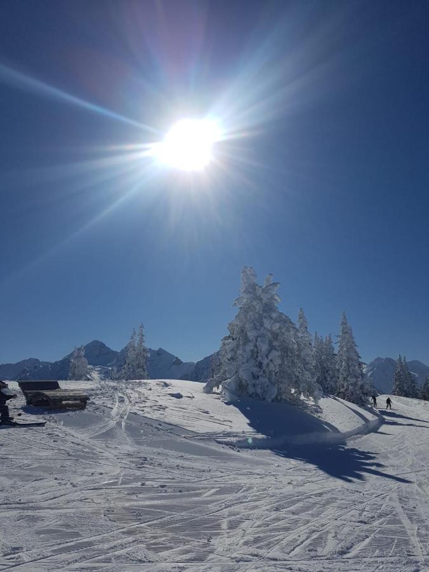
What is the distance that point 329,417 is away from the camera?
963 inches

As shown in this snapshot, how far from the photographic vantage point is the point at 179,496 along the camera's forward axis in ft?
23.4

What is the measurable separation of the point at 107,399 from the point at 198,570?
13058 mm

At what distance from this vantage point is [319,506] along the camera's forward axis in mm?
7285

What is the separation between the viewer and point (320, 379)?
63688 mm

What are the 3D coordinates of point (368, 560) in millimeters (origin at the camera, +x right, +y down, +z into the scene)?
(2337, 4149, 4977)

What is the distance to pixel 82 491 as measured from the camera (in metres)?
6.72

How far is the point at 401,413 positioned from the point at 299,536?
42297 millimetres

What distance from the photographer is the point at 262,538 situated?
17.9 ft

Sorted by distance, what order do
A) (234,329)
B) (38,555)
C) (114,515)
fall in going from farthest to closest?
(234,329) → (114,515) → (38,555)

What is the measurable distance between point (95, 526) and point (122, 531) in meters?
0.46

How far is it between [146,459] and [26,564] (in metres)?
5.40

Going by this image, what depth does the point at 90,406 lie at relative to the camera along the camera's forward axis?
14383 millimetres

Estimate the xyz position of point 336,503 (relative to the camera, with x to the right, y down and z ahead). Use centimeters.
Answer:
(281, 499, 756)

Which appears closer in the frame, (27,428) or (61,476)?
(61,476)

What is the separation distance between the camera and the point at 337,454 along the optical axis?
14422mm

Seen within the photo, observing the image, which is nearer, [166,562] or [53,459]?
[166,562]

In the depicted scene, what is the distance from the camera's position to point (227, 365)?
23.8 m

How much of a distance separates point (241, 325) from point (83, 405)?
44.0 feet

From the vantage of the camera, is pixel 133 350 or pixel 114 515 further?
pixel 133 350

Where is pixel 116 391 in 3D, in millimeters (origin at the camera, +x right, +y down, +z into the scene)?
(-5658, 6081, 19016)

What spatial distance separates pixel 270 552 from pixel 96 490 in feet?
12.4

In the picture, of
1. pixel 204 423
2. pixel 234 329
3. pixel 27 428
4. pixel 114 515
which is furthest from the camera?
pixel 234 329
